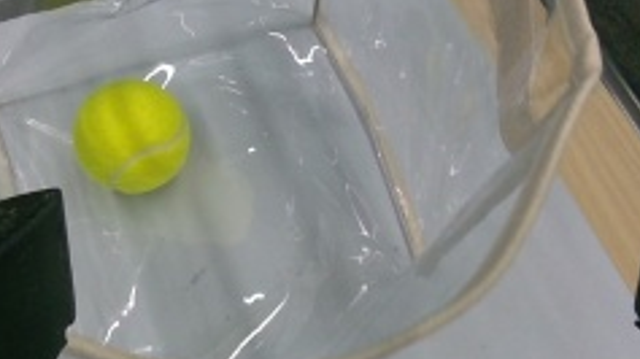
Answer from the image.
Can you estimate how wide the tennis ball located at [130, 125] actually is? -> From the image, the width of the tennis ball located at [130, 125] is estimated at 6.5cm.
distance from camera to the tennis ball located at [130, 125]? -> The distance between the lens and the tennis ball located at [130, 125] is 32.5cm.
